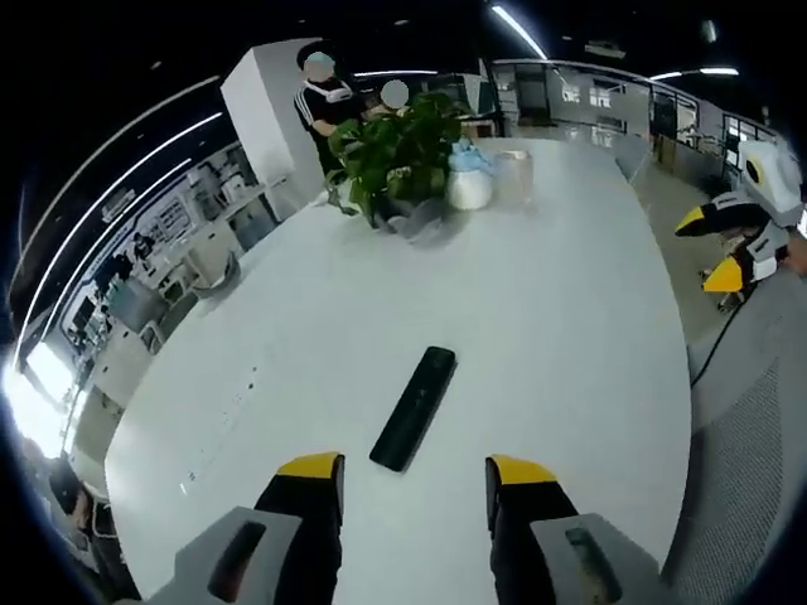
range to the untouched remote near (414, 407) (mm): 273
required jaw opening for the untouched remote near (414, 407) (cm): 4
